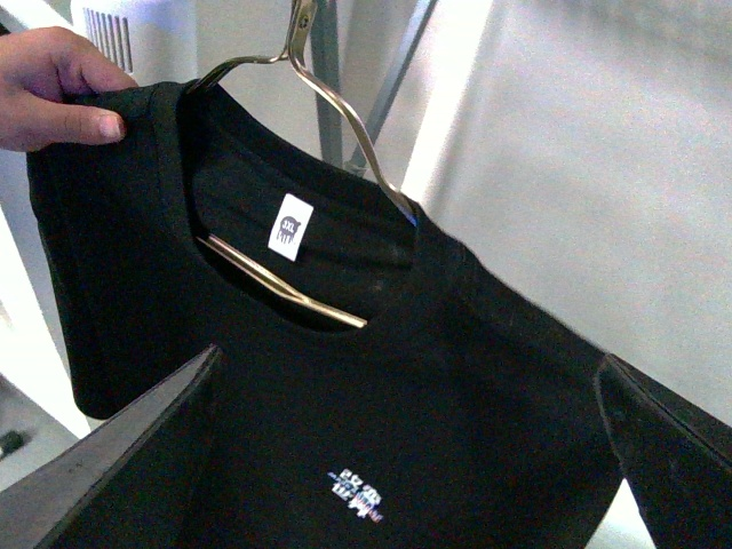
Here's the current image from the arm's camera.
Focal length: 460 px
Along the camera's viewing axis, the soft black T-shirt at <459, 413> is 234 mm out.
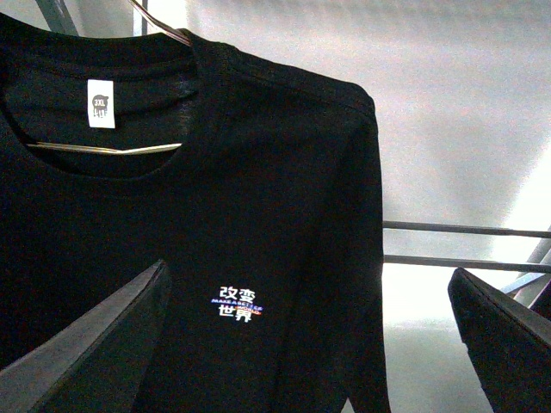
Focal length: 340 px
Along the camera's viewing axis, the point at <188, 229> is 284 mm out.
